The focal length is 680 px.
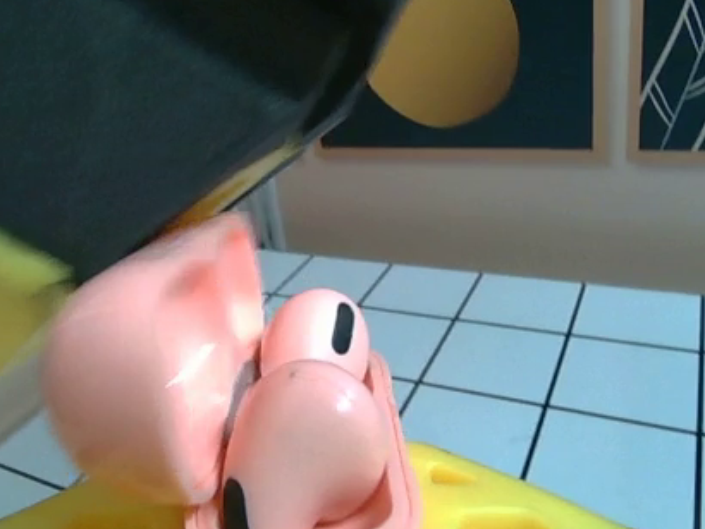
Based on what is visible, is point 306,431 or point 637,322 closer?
point 306,431

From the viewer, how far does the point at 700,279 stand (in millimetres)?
700

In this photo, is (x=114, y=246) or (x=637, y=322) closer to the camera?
(x=114, y=246)

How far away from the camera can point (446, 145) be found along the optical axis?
75.4cm

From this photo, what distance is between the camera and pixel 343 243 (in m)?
0.872

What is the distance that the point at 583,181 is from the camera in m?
0.708

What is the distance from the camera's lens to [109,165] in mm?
74

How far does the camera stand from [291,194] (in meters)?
0.876

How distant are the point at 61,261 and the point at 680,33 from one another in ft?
2.169

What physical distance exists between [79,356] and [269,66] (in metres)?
0.039

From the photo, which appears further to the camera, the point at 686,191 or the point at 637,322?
the point at 686,191

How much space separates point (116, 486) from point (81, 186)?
0.110 ft

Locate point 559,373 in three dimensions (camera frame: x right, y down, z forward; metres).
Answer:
(0.163, 0.086, 0.558)

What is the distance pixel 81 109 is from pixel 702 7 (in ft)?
2.146

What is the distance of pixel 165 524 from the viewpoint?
6.6 cm

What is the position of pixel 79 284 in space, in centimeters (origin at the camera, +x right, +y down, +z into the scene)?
(-3.2, 0.2, 7.7)

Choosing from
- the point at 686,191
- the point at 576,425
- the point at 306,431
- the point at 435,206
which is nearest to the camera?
the point at 306,431

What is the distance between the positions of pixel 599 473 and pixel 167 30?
0.457 meters

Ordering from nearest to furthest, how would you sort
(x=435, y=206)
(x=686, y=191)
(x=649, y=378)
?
(x=649, y=378)
(x=686, y=191)
(x=435, y=206)

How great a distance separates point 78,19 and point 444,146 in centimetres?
70.4

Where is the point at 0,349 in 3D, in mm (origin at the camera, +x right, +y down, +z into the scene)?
(-47, 11, 88)

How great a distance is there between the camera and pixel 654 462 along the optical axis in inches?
18.25

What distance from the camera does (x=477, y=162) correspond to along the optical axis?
747 millimetres
